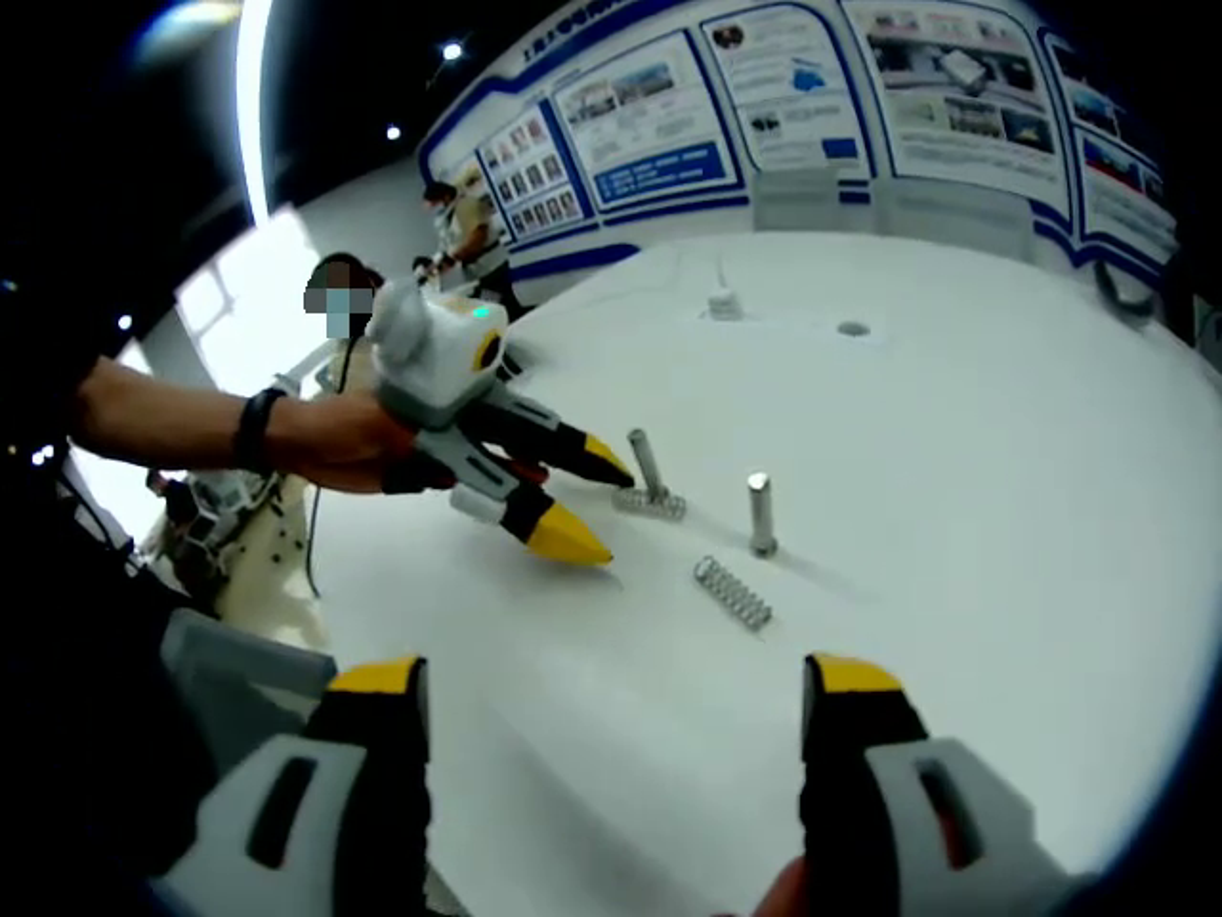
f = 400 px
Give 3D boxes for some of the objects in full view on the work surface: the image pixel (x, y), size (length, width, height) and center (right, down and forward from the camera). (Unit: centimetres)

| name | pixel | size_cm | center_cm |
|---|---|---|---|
| silver metal pin | [762, 539] | [1.5, 0.9, 5.7] | [8.3, 3.4, 20.6] |

